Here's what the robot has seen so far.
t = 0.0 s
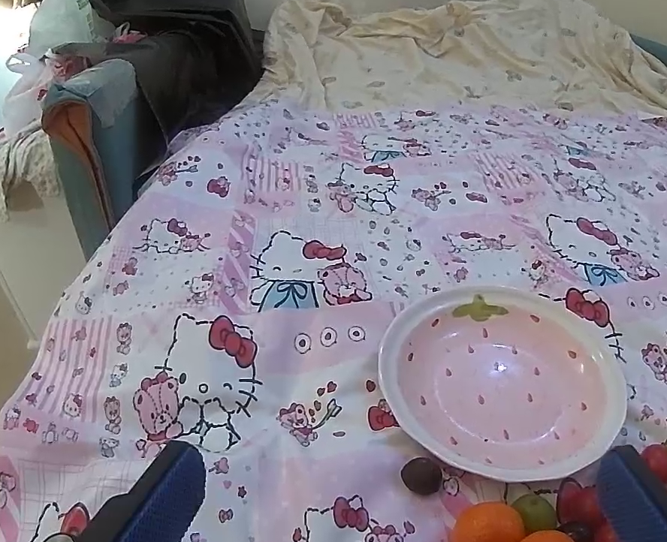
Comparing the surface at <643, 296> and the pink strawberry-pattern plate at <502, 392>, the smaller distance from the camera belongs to the pink strawberry-pattern plate at <502, 392>.
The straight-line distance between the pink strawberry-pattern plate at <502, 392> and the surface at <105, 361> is 32.8cm.
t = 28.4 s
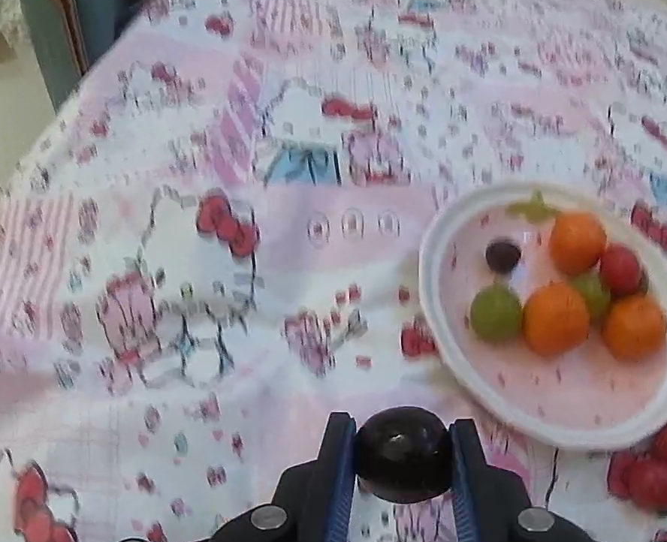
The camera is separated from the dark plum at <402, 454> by 10.4cm.
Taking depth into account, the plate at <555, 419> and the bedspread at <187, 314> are 22.0cm apart.
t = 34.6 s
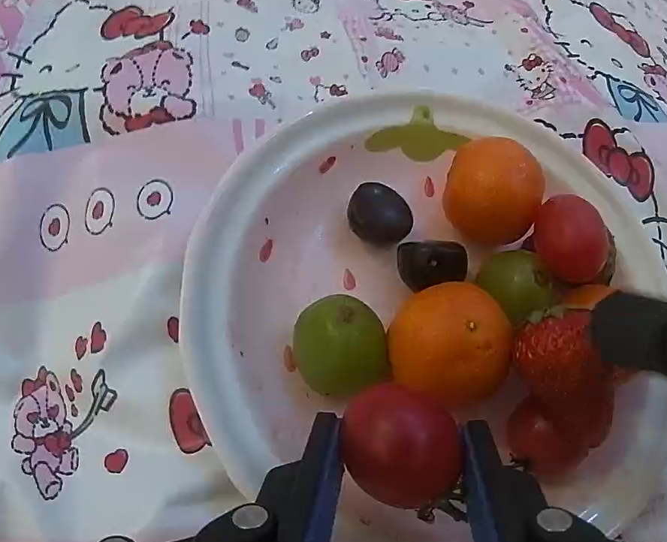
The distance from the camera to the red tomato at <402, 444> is 10.4cm.
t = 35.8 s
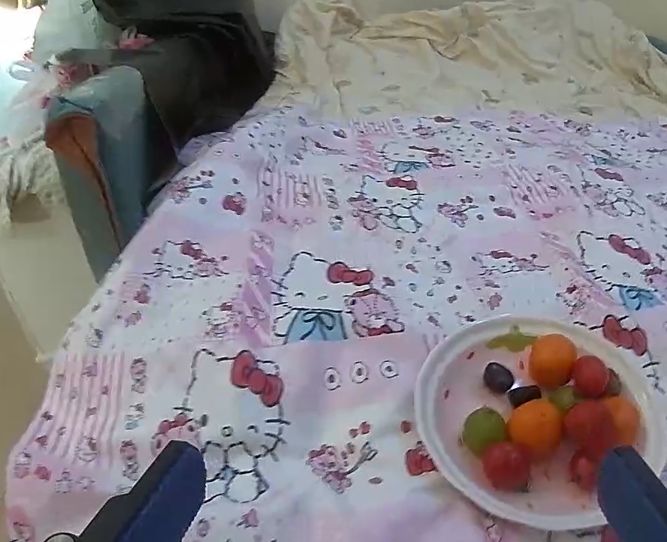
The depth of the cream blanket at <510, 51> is 123.1cm.
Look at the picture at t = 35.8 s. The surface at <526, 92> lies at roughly 105.6cm from the camera.
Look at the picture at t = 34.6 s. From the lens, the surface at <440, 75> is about 21.4cm away.
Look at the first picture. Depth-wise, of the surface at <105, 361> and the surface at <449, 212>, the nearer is the surface at <105, 361>.
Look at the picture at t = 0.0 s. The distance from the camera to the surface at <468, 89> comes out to 105.5cm.
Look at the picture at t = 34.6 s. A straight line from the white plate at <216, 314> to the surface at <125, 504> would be 6.8cm long.
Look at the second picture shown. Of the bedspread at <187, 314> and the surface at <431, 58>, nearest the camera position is the bedspread at <187, 314>.
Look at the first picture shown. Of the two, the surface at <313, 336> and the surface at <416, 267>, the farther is the surface at <416, 267>.
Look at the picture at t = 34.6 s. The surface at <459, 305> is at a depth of 14.2cm.
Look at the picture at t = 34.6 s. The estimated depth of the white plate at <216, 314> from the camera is 14.5cm.
